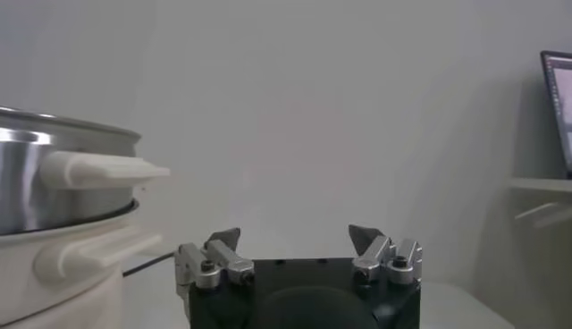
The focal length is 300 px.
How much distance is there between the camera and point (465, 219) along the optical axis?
2.051 feet

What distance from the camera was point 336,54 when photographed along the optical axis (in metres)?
0.594

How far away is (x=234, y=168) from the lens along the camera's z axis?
594 millimetres

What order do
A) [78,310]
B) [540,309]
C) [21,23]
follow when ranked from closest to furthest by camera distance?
1. [78,310]
2. [21,23]
3. [540,309]

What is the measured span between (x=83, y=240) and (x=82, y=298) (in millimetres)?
52

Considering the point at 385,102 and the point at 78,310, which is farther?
the point at 385,102

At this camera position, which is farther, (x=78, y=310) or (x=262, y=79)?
(x=262, y=79)

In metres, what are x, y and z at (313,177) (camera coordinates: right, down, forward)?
(0.049, 0.019, 0.603)

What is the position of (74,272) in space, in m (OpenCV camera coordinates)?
(-0.140, 0.068, 0.191)

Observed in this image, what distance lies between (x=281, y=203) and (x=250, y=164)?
99 mm

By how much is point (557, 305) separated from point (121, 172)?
84.9 cm

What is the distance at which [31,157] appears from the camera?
18.3 centimetres

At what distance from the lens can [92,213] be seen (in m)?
0.224

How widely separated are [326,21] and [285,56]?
10.9cm

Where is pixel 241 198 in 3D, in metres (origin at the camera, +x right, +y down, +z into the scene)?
(-0.096, 0.060, 0.596)

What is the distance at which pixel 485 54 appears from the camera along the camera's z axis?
61.3 centimetres

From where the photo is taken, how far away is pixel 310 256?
23.94 inches

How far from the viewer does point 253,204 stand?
0.598 m

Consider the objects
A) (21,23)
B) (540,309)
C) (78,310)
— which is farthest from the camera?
(540,309)

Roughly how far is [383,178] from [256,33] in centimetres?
38.8

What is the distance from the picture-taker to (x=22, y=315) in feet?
0.599

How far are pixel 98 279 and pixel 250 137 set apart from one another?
1.282 ft

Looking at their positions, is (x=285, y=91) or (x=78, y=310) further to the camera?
(x=285, y=91)
